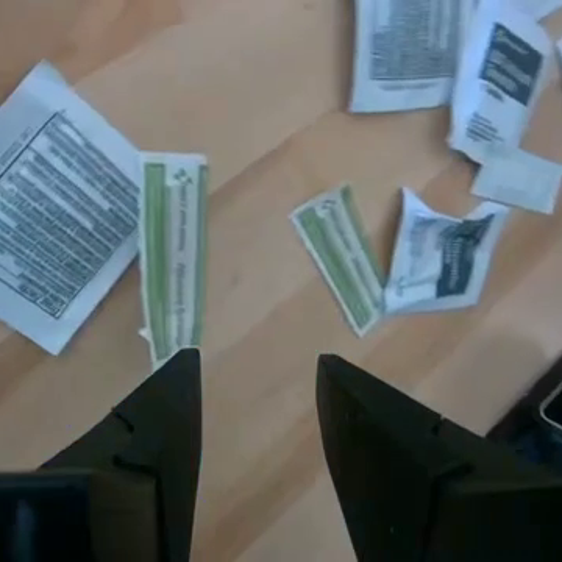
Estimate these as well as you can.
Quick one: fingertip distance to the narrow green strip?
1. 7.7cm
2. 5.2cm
2

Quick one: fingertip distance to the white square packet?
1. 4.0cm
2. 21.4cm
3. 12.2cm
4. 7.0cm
4

